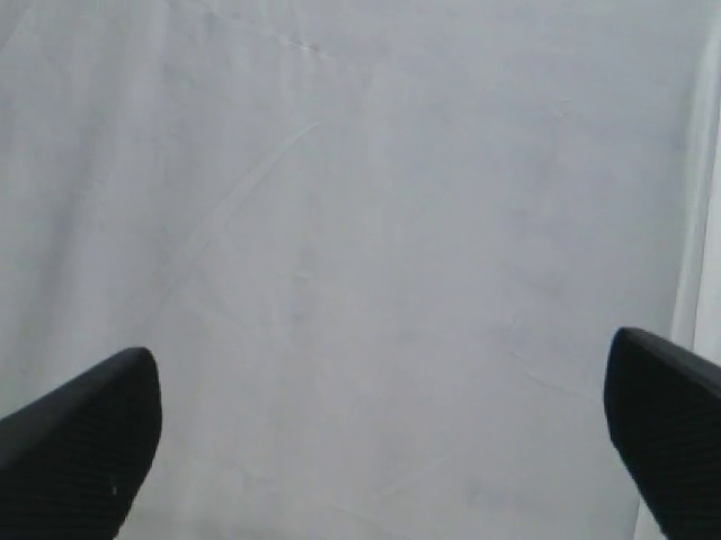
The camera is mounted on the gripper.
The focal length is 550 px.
Locate the white curtain and estimate the distance from the camera (metres). It may not be in the frame, in which case answer "skip".

(372,225), 0.77 meters

how far away is pixel (147,177) from the camera in this shot
Use metres. Roughly is fine. Reply in plain English.

Approximately 0.80 meters.

What is the true 3D distance from pixel (293,258) to pixel (691,195), in metres? Roughly is fine. Reply in plain English.

My estimate is 0.56 meters.

